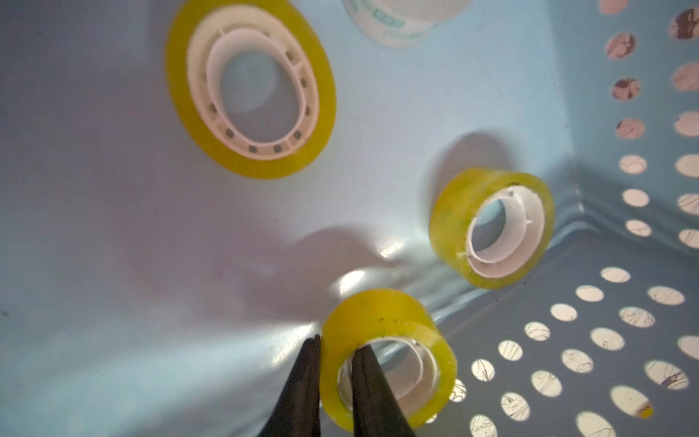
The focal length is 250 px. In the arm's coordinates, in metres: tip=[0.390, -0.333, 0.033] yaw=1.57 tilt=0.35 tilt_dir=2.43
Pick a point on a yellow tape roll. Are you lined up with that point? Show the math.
Yellow tape roll: pixel (386, 314)
Going straight down, the gripper lands at: (338, 353)
Error right in the image ~ 0.014 m
Error up in the image ~ 0.022 m
Image right, in the arm's axes = (cos(yaw), sin(yaw)) = (cos(1.57), sin(1.57)) = (0.001, 1.000)
Image up, in the arm's axes = (-sin(yaw), cos(yaw)) = (-1.000, 0.001)
Move = error right * image right + error up * image up = 0.014 * (0.001, 1.000) + 0.022 * (-1.000, 0.001) = (-0.022, 0.014) m
Goal = tip + move = (0.390, -0.333) + (-0.022, 0.014) = (0.368, -0.319) m
Distance to move = sqrt((-0.022)**2 + 0.014**2) = 0.026 m
Lined up (within 0.02 m)? 0.026 >= 0.02, so no
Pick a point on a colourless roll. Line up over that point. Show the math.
Colourless roll: pixel (397, 22)
Going straight down, the gripper lands at: (338, 353)
Error right in the image ~ 0.019 m
Error up in the image ~ 0.107 m
Image right, in the arm's axes = (cos(yaw), sin(yaw)) = (cos(1.57), sin(1.57)) = (0.001, 1.000)
Image up, in the arm's axes = (-sin(yaw), cos(yaw)) = (-1.000, 0.001)
Move = error right * image right + error up * image up = 0.019 * (0.001, 1.000) + 0.107 * (-1.000, 0.001) = (-0.107, 0.019) m
Goal = tip + move = (0.390, -0.333) + (-0.107, 0.019) = (0.283, -0.314) m
Distance to move = sqrt((-0.107)**2 + 0.019**2) = 0.109 m
Lined up before moving (within 0.02 m)? 0.109 >= 0.02, so no
